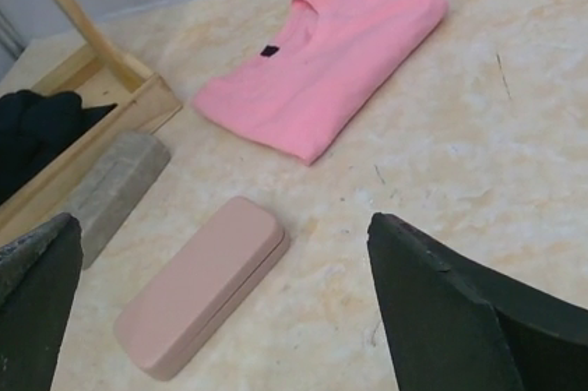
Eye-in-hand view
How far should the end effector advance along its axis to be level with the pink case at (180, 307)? The pink case at (180, 307): 10.5 cm.
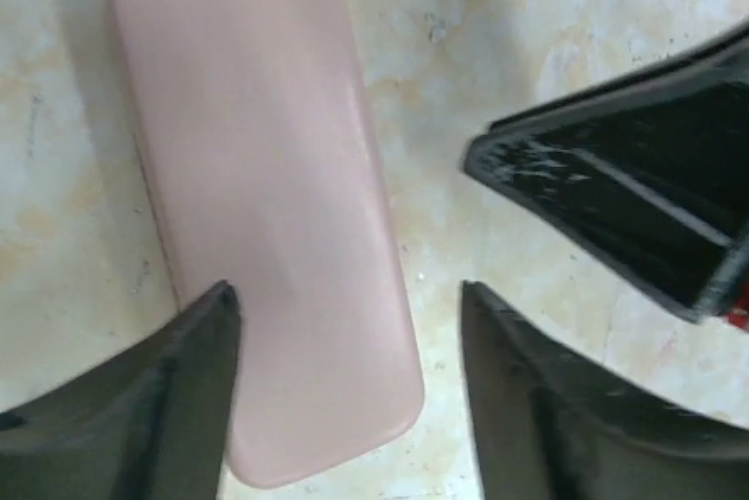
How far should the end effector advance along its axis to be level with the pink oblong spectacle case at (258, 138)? The pink oblong spectacle case at (258, 138): 5.9 cm.
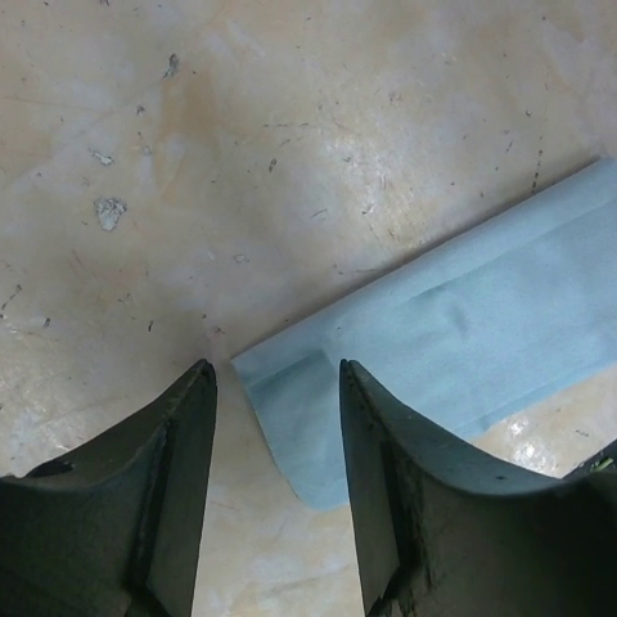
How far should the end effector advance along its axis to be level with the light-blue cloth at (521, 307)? The light-blue cloth at (521, 307): 2.6 cm.
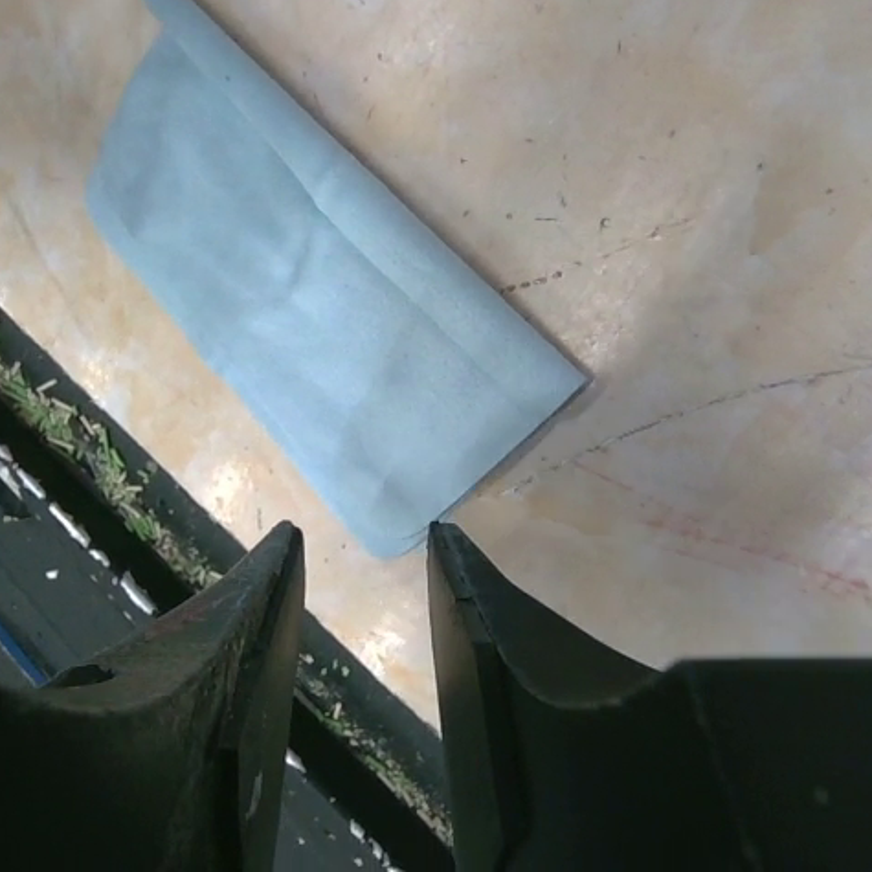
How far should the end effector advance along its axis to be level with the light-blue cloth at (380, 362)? The light-blue cloth at (380, 362): 3.9 cm.
